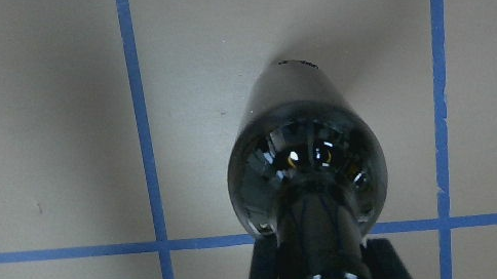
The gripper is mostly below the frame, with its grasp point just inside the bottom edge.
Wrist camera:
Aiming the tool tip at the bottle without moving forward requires 0.4 centimeters to the left and 2.6 centimeters up.
